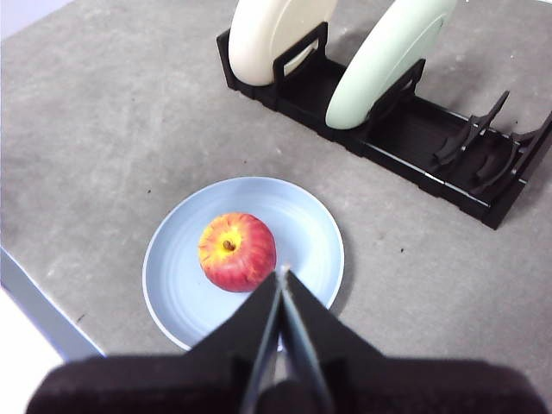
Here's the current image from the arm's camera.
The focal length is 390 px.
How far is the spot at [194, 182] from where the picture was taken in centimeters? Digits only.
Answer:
47.2
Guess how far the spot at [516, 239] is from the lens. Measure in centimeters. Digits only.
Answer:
39.4
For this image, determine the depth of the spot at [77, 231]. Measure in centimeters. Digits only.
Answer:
44.5
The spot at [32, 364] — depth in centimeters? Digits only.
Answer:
36.4
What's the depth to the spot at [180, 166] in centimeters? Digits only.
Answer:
48.8
